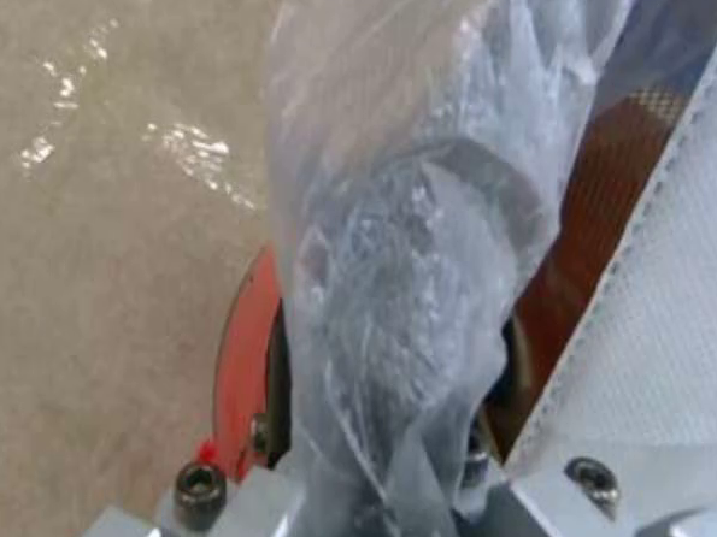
Between the spot at pixel (692, 188) and the spot at pixel (182, 237), the one more in the foreground is the spot at pixel (692, 188).
The spot at pixel (135, 186) sits 461 mm from the camera.
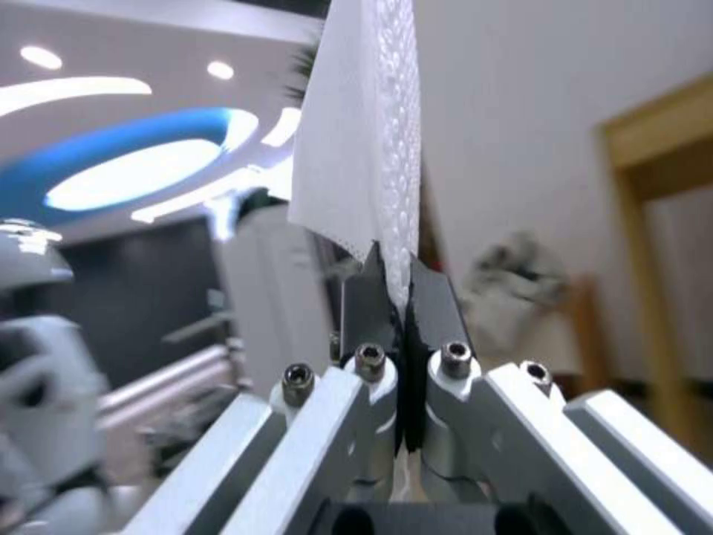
Between the spot at pixel (338, 104) and the spot at pixel (394, 121), the one more in the foreground is the spot at pixel (394, 121).
The spot at pixel (342, 209) sits 146 mm from the camera.
